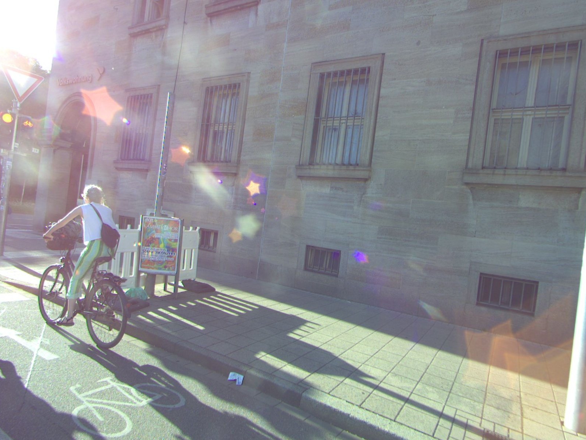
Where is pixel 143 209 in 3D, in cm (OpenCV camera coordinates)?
(-440, -30, 1062)

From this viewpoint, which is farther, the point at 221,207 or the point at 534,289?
the point at 221,207

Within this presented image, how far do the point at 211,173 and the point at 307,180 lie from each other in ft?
9.10

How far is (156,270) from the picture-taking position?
18.8 feet

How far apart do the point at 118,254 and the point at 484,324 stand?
5.61m

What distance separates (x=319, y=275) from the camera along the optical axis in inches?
296

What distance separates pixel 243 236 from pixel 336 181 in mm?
2633

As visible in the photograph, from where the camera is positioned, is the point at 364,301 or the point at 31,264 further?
the point at 31,264

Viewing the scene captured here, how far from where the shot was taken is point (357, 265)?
7.16 m

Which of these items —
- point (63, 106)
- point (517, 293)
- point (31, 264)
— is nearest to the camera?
point (517, 293)

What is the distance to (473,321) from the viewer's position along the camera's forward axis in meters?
6.04

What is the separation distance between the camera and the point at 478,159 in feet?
20.2

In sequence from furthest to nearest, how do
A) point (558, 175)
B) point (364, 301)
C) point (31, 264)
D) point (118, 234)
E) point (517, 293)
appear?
1. point (31, 264)
2. point (364, 301)
3. point (517, 293)
4. point (558, 175)
5. point (118, 234)

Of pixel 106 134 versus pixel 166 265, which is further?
pixel 106 134

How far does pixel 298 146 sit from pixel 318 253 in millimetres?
2333

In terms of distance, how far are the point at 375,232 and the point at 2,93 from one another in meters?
42.6

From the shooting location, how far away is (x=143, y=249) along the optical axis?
573 cm

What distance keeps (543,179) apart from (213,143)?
7.22 meters

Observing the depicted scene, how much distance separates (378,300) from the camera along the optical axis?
22.5 ft

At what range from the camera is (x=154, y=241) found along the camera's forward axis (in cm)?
574

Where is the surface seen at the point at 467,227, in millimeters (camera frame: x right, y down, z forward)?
(2985, 132, 6202)

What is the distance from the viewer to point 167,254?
575 cm

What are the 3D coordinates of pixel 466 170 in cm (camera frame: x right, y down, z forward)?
(294, -80, 618)
